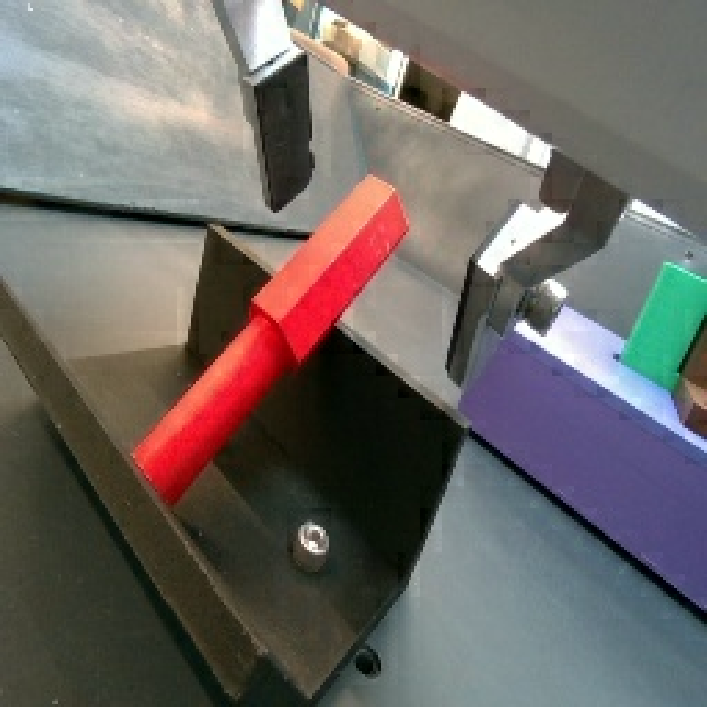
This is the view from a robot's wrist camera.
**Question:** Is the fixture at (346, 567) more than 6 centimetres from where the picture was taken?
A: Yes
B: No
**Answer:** A

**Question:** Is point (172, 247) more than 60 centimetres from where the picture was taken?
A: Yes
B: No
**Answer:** B

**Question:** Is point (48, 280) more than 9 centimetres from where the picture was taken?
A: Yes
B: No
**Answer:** A

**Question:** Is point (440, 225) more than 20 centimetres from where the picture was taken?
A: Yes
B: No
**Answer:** A

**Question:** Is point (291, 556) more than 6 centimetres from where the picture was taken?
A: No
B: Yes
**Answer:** B

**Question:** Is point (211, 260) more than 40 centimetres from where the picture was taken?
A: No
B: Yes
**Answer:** A

